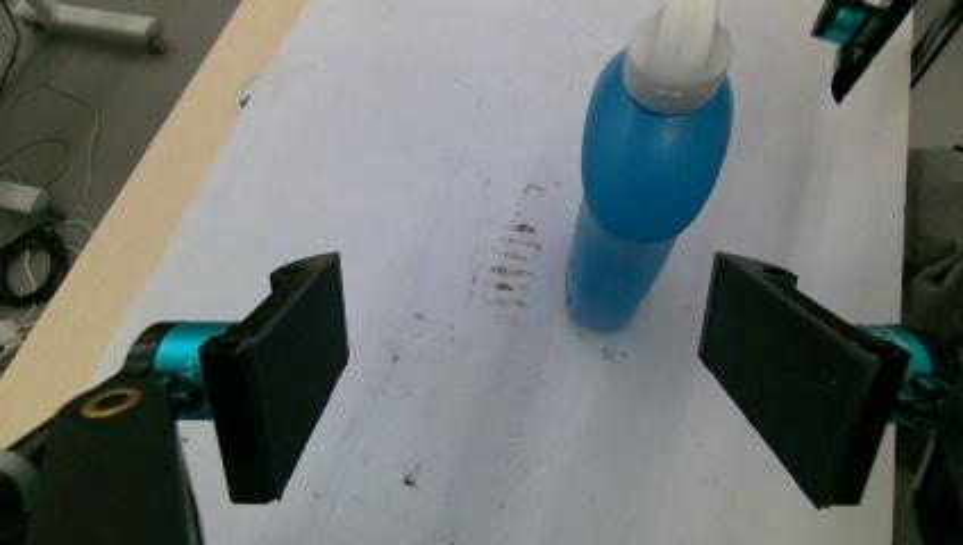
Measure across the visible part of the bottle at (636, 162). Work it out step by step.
Physical size ≈ 4.7 cm
Edge pixels: (583, 156), (716, 173)
Apparent size = √((716 - 583)² + (173 - 156)²) = 134 px
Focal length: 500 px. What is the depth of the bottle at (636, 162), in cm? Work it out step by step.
Distance = focal length · physical size / apparent size = 500 · 4.7 / 134 = 17.5 cm
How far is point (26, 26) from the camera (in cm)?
152.8
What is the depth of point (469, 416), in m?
0.31
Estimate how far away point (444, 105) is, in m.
0.40
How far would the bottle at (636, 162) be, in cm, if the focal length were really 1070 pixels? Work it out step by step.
Distance = focal length · physical size / apparent size = 1070 · 4.7 / 134 = 37.5 cm
